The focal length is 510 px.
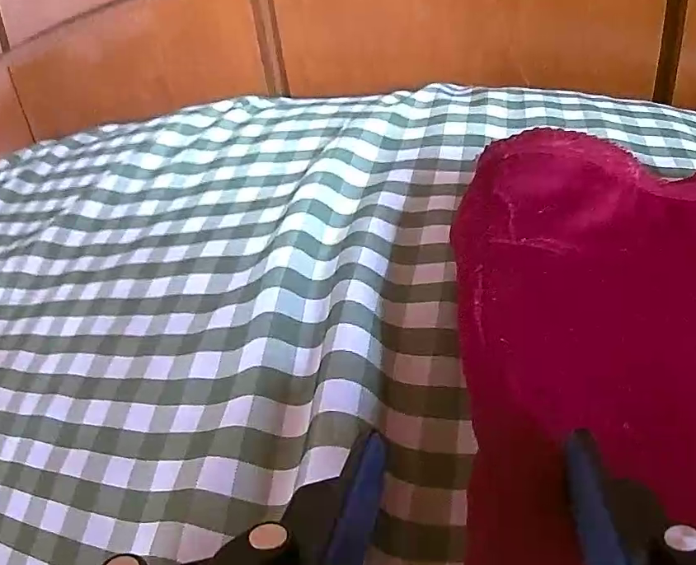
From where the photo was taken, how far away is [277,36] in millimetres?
470

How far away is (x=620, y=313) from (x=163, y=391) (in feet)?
0.66

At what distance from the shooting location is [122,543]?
6.55 inches

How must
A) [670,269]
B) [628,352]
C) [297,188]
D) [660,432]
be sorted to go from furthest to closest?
[297,188] → [670,269] → [628,352] → [660,432]

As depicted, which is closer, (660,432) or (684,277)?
(660,432)

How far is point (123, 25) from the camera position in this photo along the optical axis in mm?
477

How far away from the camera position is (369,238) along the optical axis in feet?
0.85

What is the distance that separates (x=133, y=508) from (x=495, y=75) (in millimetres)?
458

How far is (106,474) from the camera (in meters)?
0.19

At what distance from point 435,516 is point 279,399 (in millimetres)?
80

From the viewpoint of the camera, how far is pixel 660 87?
409mm

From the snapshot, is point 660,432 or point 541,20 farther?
point 541,20

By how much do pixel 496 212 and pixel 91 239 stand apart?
0.956ft

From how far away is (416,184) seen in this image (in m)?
0.30

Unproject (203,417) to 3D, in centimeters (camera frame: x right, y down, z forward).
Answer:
(-6.4, 5.6, 20.6)

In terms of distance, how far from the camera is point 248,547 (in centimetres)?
7.7

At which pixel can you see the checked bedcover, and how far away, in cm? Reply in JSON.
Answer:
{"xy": [101, 303], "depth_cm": 28.8}

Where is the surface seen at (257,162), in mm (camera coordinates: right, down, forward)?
(-70, -88, 368)
